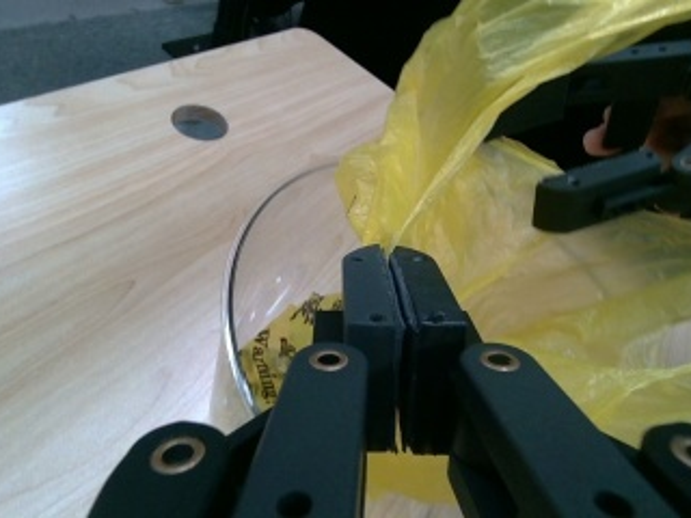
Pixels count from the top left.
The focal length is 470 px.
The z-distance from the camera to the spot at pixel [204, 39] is 163.6 cm.
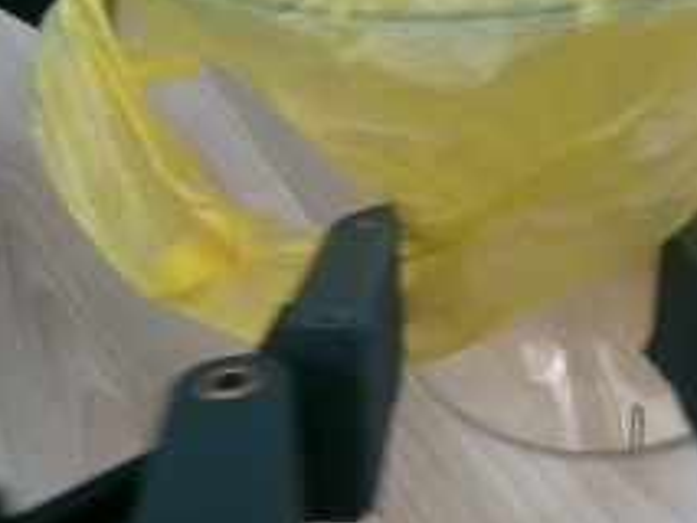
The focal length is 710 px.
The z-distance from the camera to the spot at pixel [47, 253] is 32.1 cm.
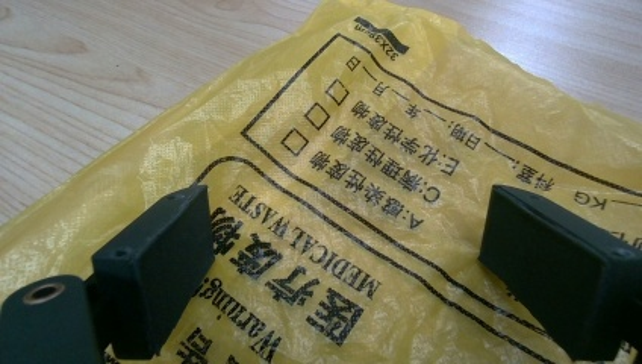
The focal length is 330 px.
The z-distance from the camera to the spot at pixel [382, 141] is 12.0 cm.
